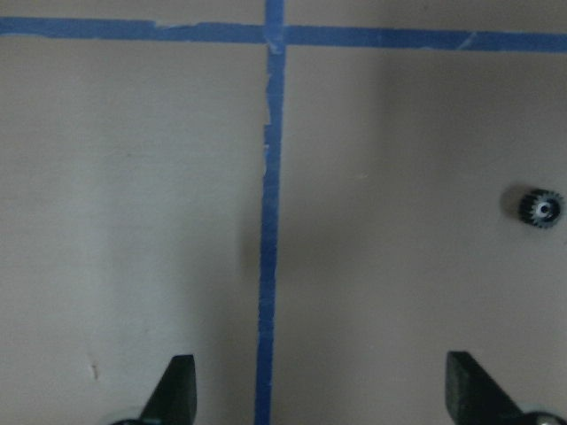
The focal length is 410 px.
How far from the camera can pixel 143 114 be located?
0.733 feet

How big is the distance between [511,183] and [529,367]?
0.393 ft

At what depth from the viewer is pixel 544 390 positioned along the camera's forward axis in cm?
26.4

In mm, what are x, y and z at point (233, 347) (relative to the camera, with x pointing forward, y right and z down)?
(251, -32, 82)

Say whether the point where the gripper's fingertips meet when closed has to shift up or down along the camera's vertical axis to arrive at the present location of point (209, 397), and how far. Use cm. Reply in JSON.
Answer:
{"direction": "down", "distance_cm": 5.7}

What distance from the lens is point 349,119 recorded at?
0.745 feet

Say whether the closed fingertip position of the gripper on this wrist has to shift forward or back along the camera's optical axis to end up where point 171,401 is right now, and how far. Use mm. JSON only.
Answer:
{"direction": "back", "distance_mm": 43}

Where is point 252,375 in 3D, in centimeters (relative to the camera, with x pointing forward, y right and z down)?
(25.5, -2.1, 10.0)

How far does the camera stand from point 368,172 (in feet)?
0.765

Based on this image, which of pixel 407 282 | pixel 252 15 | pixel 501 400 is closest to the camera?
pixel 501 400

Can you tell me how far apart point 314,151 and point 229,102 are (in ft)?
0.177

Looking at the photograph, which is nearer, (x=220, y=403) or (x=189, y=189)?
(x=189, y=189)

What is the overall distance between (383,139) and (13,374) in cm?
26.2

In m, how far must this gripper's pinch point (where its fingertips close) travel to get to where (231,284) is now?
0.096

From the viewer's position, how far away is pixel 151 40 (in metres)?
0.216

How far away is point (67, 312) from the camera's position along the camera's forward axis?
244 millimetres

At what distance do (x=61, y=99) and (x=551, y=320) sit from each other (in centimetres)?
31.5

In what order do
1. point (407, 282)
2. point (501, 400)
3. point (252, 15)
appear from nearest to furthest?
point (501, 400) → point (252, 15) → point (407, 282)

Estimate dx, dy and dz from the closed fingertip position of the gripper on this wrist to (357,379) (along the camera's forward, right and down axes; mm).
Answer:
(98, 33, 46)

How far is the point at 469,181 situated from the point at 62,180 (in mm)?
231

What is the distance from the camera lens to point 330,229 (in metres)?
0.239

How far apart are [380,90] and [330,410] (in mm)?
198

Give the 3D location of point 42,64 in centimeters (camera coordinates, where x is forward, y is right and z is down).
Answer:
(21.7, -12.9, -8.0)

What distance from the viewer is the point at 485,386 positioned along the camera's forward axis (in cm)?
11.8

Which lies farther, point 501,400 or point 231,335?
point 231,335

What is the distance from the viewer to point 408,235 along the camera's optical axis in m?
0.241

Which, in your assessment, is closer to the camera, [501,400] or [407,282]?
[501,400]
